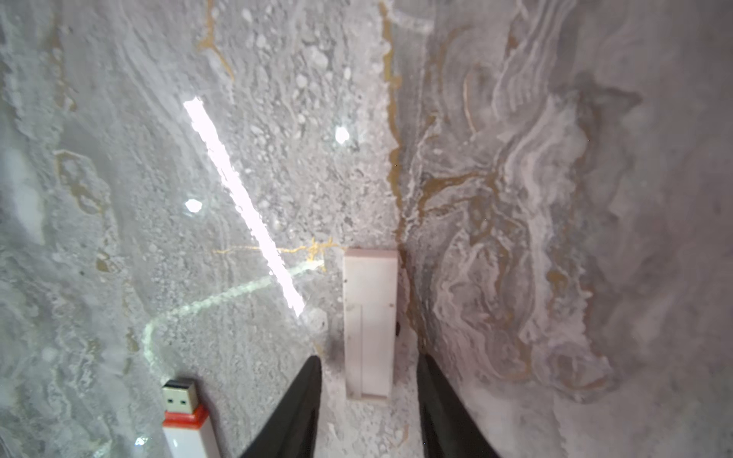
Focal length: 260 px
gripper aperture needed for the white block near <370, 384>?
About 0.018 m

